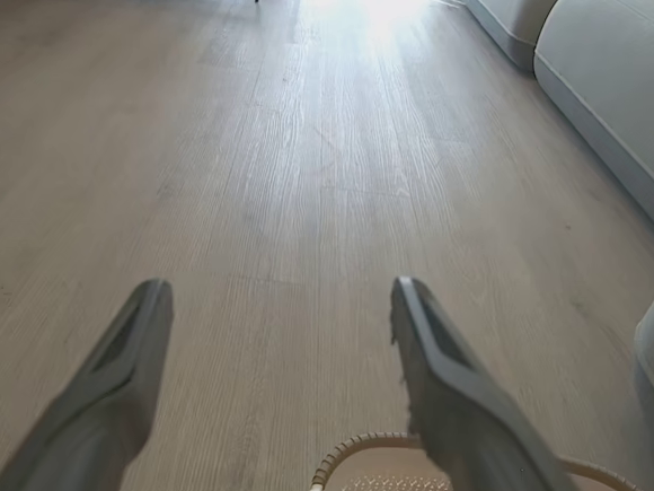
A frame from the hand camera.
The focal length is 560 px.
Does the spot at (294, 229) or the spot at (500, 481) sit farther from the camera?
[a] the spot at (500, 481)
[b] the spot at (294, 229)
[b] the spot at (294, 229)
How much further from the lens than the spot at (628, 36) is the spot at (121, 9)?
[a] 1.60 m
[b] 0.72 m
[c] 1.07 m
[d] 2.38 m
[b] 0.72 m
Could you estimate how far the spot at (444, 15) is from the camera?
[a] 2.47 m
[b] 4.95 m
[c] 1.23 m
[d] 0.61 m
[a] 2.47 m
